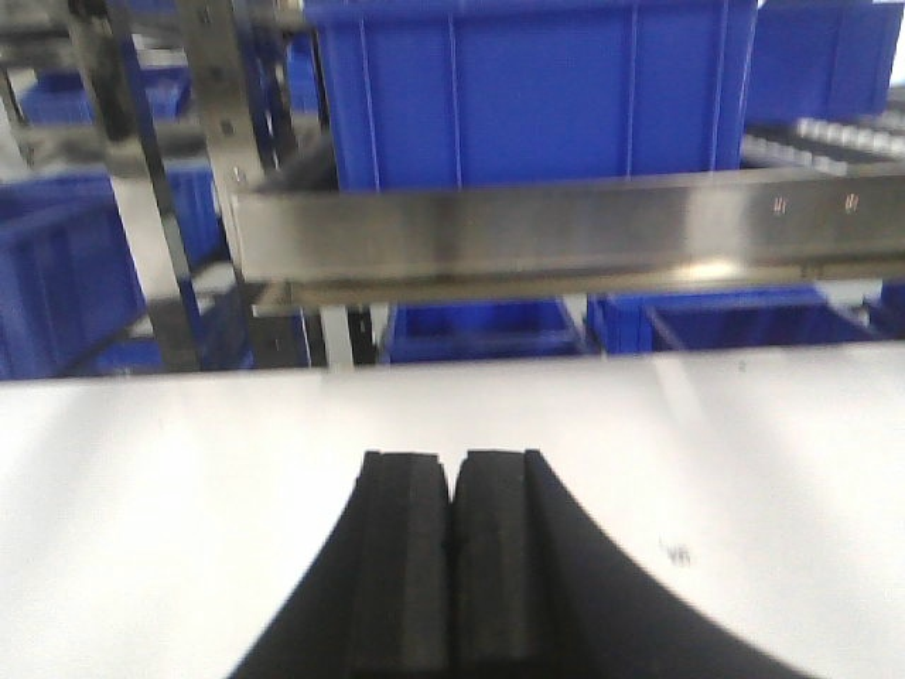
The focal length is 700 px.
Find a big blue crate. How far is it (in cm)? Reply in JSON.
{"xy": [454, 92], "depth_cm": 53.9}
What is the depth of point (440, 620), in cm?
7.7
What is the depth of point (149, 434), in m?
0.578
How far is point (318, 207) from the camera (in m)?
0.563
